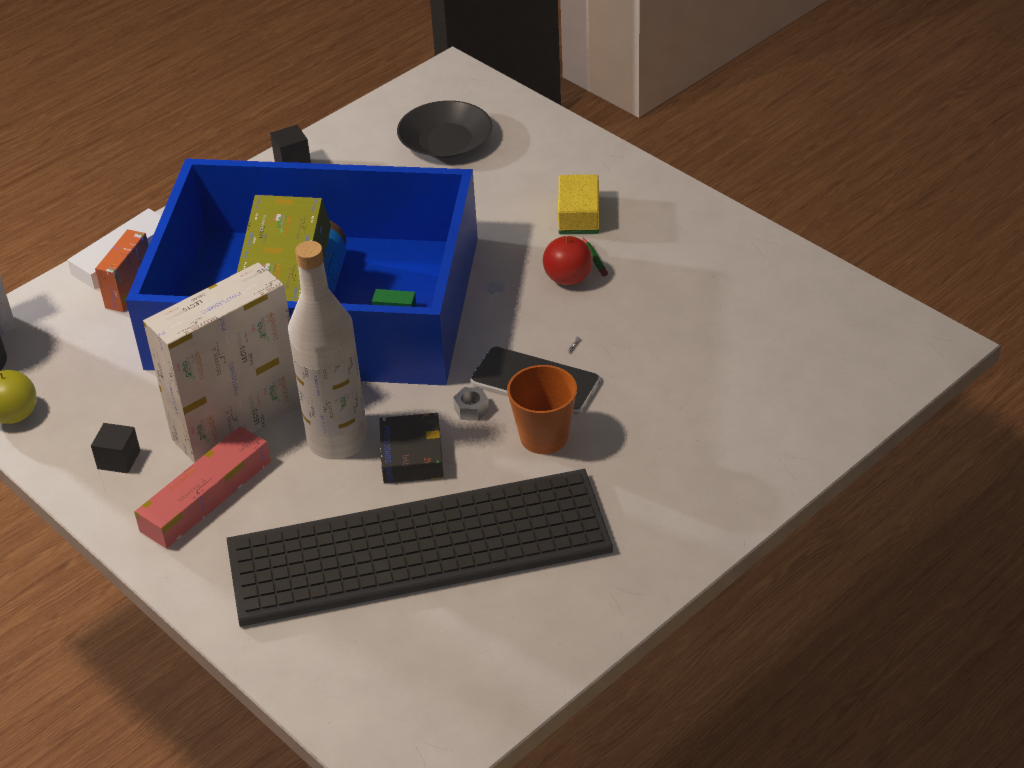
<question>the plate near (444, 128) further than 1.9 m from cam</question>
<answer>Yep.</answer>
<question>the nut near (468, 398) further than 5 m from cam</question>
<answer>Nope.</answer>
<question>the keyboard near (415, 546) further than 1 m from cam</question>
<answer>Yep.</answer>
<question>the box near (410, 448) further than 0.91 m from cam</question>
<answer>Yep.</answer>
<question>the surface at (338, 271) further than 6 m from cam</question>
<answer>Nope.</answer>
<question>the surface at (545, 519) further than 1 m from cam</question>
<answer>Yep.</answer>
